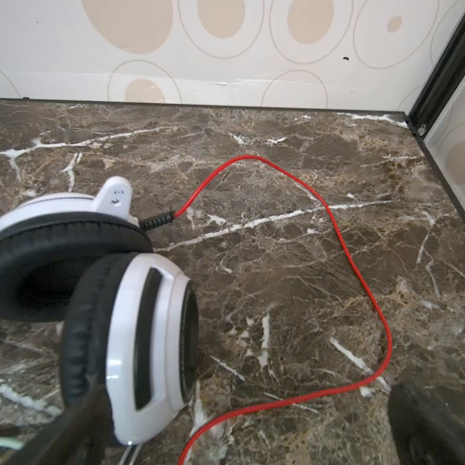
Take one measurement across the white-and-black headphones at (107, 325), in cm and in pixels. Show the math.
True size ≈ 13.9 cm
Edges: (28, 201), (169, 422)
Apparent size = sqrt((169 - 28)^2 + (422 - 201)^2) = 262 px
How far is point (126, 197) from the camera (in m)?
0.176
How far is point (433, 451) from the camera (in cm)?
7.3
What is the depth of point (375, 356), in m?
0.229
